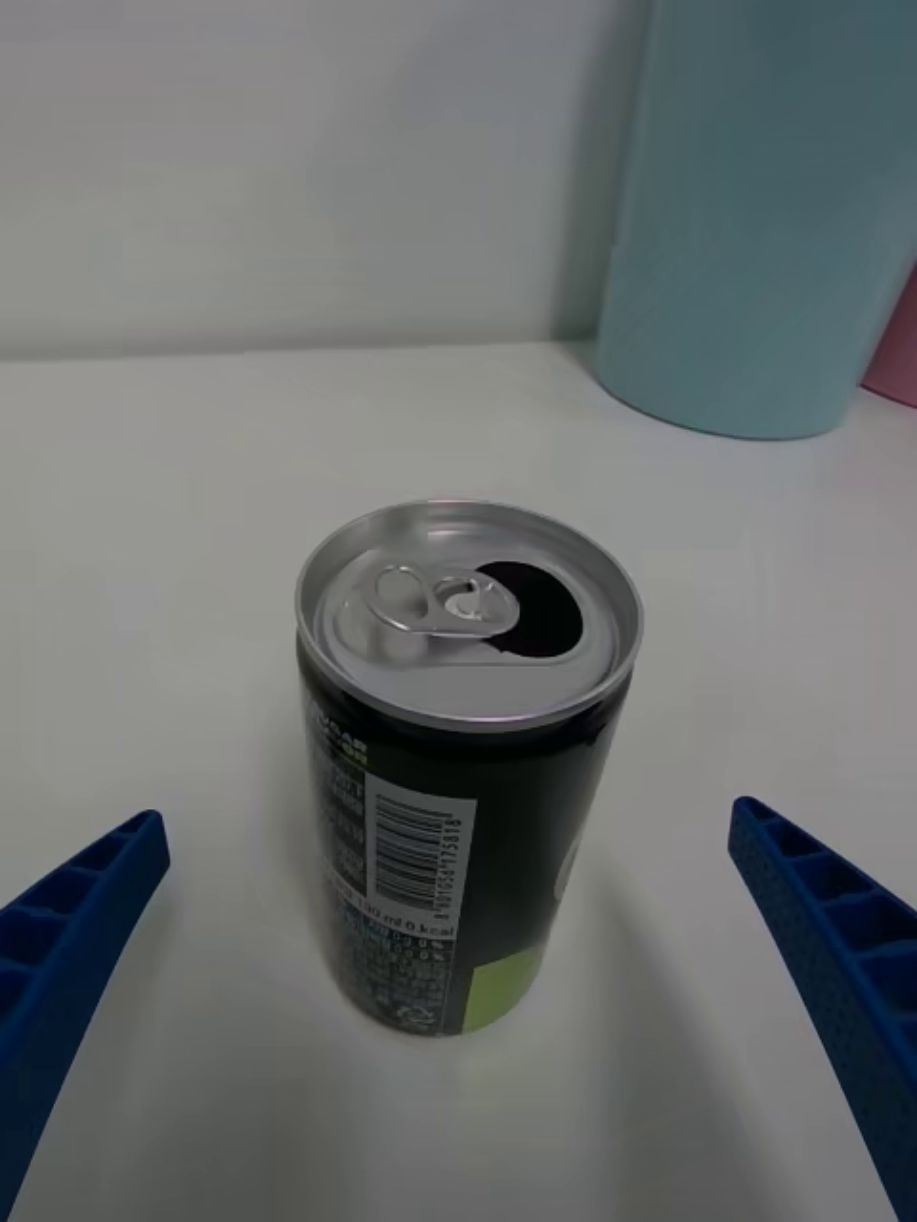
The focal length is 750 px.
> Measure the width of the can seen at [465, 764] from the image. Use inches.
1.9 in
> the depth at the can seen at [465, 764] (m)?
0.101 m
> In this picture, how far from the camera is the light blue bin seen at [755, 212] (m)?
0.329 m
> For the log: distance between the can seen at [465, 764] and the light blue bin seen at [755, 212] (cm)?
32.9 cm
